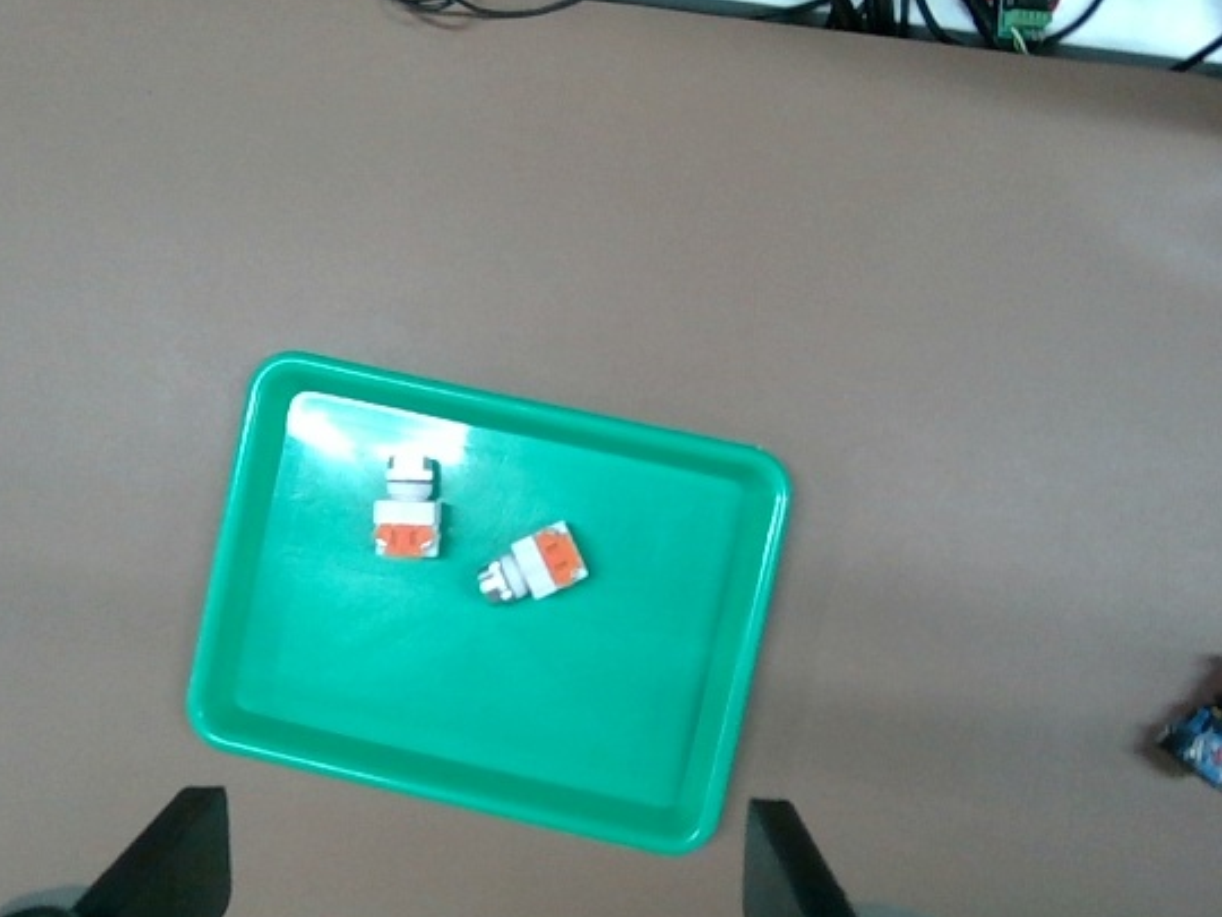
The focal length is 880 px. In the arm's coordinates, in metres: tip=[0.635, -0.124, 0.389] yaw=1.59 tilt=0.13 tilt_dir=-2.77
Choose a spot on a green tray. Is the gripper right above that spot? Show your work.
Green tray: pixel (245, 641)
Going straight down, the gripper lands at: (556, 633)
Offset right in the picture: about -0.200 m
Offset up in the picture: about -0.003 m
Picture right, in the arm's axes = (cos(yaw), sin(yaw)) = (cos(1.59), sin(1.59)) = (-0.019, 1.000)
Picture up, in the arm's axes = (-sin(yaw), cos(yaw)) = (-1.000, -0.019)
Move = offset right * picture right + offset up * picture up = -0.200 * (-0.019, 1.000) + (-0.003) * (-1.000, -0.019) = (0.007, -0.200) m
Target = tip + move = (0.635, -0.124) + (0.007, -0.200) = (0.642, -0.324) m
Length of the move = sqrt(0.007^2 + (-0.200)^2) = 0.200 m
Lined up (within 0.02 m)? 0.200 >= 0.02, so no
